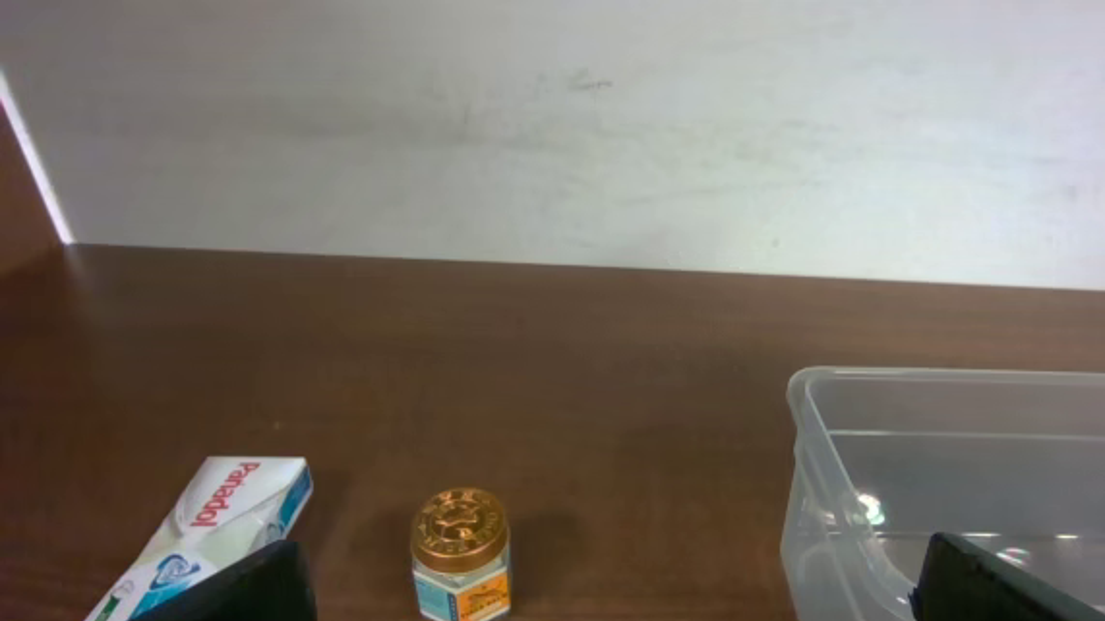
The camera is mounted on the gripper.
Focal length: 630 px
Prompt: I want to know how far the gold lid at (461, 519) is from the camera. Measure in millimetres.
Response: 263

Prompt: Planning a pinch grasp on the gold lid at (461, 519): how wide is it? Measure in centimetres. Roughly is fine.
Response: 4

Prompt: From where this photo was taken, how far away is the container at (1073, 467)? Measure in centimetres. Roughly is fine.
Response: 31

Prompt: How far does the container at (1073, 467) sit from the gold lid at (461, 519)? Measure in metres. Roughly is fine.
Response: 0.29

